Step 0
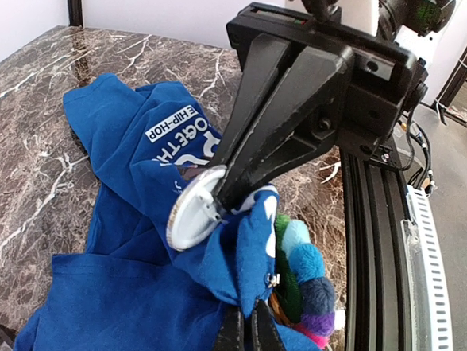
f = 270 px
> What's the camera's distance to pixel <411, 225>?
12.0 inches
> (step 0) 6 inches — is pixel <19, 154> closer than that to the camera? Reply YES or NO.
NO
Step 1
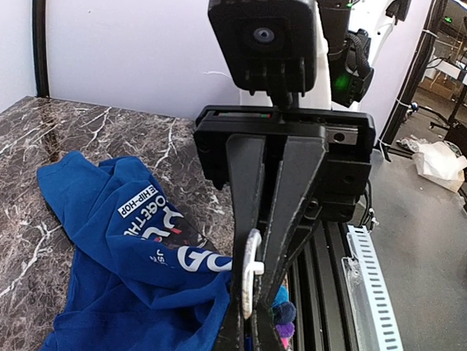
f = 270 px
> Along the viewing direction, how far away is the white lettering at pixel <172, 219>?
12.7 inches
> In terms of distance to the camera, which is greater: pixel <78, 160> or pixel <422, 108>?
Pixel <422, 108>
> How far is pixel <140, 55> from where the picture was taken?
23.6 inches
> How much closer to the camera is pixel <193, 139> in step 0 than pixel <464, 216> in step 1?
9.4 inches
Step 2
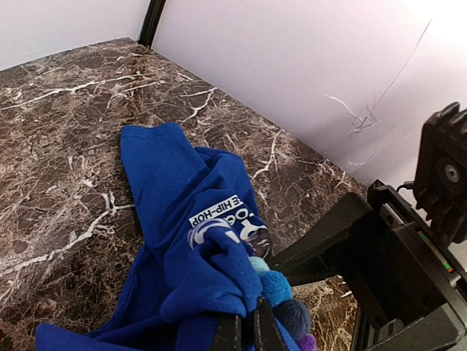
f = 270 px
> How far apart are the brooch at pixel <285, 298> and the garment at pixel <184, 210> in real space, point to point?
7.7 inches
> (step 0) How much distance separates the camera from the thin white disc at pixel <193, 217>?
4.3 inches
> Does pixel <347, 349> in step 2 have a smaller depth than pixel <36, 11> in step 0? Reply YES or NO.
YES
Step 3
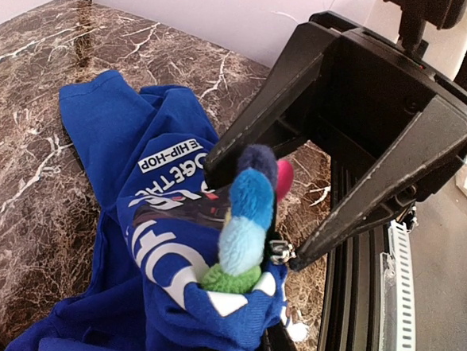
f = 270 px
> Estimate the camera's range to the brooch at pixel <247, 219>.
2.7 inches
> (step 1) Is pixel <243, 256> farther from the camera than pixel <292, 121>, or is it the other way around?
Pixel <292, 121>
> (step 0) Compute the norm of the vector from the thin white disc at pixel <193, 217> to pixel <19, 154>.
12.4 inches
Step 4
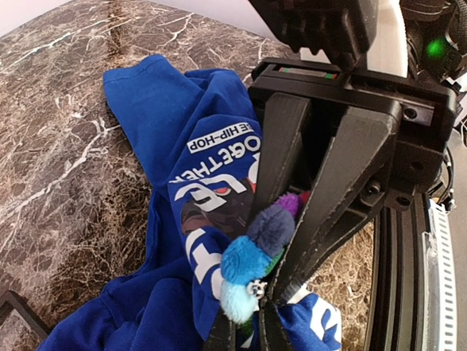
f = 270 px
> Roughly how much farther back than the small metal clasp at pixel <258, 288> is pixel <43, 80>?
8.7 inches
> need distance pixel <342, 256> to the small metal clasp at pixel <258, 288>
8.4 inches
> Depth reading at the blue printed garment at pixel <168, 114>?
10.6 inches
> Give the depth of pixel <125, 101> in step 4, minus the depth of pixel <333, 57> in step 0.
7.2 inches
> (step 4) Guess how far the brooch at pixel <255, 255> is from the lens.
3.4 inches
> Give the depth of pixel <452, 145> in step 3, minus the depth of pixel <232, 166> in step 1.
-2.3 inches
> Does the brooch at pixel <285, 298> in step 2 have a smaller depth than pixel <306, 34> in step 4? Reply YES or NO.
NO
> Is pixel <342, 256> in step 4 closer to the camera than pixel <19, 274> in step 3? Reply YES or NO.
NO
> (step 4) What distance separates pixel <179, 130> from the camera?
10.5 inches
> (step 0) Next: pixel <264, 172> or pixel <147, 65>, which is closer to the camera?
Pixel <264, 172>
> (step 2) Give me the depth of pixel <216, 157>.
14.3 inches
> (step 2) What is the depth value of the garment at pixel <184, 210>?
11.2 inches
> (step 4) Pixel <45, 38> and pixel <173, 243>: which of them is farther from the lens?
Pixel <45, 38>
